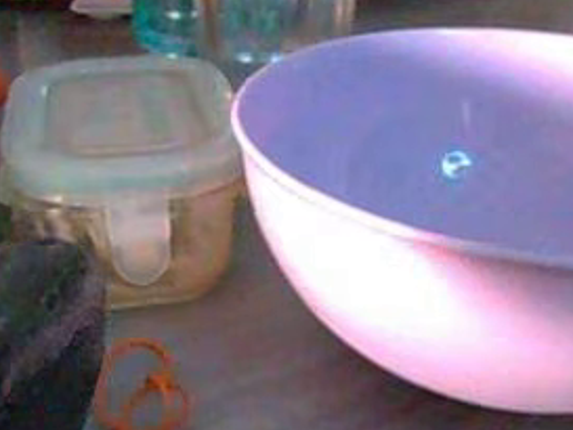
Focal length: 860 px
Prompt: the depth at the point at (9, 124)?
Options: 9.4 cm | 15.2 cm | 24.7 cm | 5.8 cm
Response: 24.7 cm

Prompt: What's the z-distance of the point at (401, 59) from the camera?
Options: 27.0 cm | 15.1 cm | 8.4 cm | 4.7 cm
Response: 27.0 cm

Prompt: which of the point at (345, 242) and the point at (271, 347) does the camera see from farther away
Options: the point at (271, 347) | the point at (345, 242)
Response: the point at (271, 347)

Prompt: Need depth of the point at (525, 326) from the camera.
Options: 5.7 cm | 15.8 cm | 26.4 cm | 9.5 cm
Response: 15.8 cm

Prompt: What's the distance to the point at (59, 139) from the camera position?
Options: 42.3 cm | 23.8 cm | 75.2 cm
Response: 23.8 cm

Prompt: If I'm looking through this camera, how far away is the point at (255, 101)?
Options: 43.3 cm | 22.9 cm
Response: 22.9 cm

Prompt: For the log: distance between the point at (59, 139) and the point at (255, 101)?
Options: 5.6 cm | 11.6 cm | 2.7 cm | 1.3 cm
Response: 5.6 cm

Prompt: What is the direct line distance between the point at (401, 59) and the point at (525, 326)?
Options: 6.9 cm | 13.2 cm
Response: 13.2 cm

